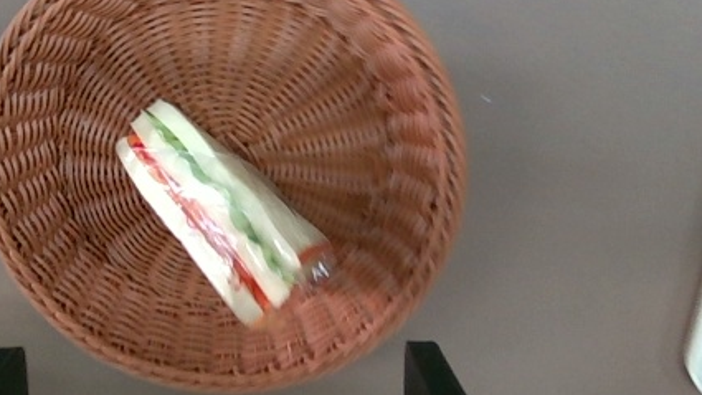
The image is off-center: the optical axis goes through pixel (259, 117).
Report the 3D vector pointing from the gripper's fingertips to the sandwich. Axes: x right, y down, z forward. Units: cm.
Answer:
(-0.7, 0.9, 18.0)
